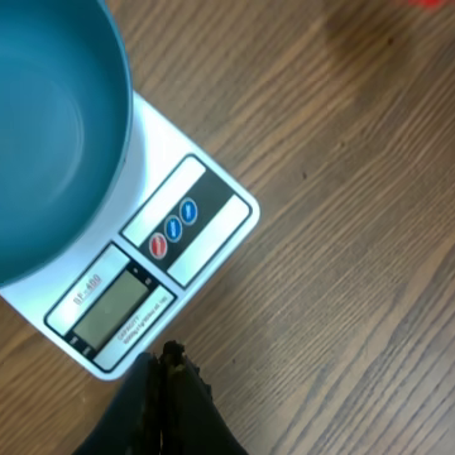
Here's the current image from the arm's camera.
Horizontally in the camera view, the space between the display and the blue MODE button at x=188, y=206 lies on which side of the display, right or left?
right
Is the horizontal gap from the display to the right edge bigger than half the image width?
yes
